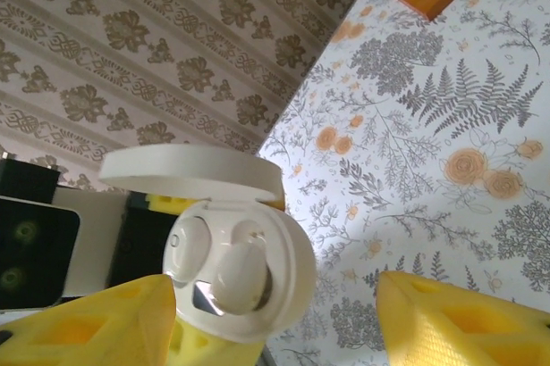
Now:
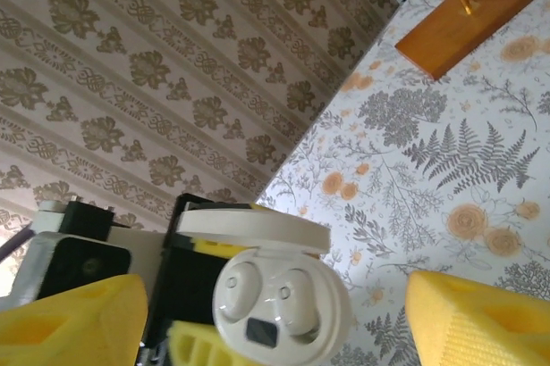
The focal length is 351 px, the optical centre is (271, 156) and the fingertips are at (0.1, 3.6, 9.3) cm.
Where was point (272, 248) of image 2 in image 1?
[223, 199]
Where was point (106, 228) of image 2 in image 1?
[51, 190]
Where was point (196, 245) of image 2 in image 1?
[151, 202]
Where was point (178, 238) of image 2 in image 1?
[133, 197]
